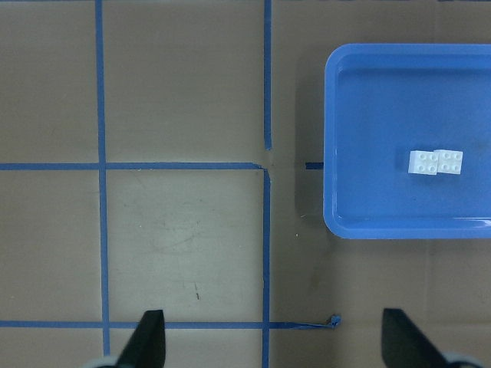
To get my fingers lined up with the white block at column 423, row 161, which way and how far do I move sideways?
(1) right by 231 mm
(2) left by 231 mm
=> (1) right by 231 mm
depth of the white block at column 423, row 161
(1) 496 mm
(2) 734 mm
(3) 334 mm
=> (1) 496 mm
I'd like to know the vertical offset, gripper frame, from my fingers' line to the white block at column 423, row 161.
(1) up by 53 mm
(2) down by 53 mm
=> (1) up by 53 mm
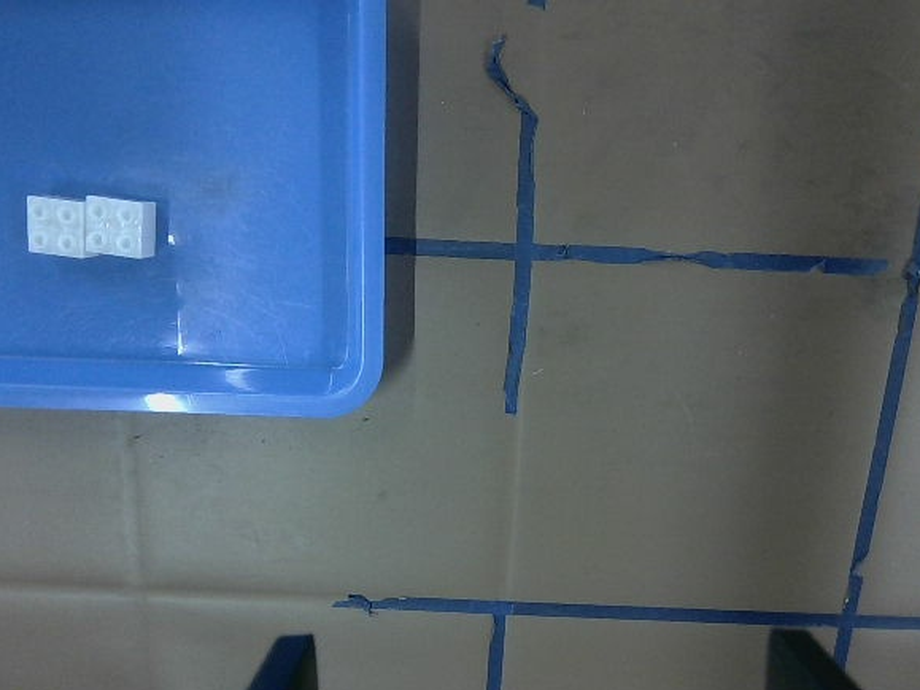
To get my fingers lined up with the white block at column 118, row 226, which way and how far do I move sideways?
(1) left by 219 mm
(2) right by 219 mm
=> (1) left by 219 mm
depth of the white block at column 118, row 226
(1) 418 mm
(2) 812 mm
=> (1) 418 mm
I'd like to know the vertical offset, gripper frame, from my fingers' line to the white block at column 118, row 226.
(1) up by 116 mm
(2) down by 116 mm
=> (1) up by 116 mm
